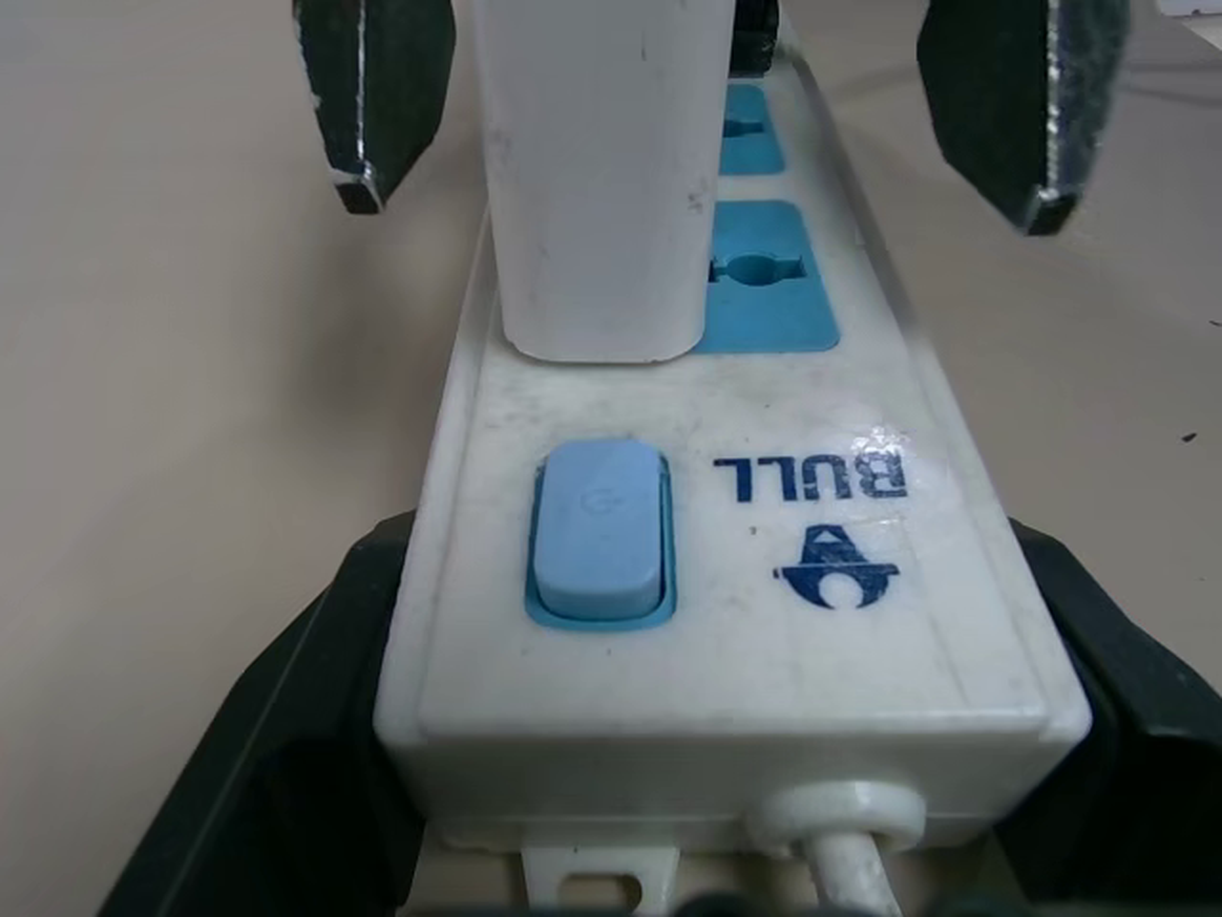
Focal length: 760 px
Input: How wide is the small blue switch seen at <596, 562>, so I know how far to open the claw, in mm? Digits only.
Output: 11
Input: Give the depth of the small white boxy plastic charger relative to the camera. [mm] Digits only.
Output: 62
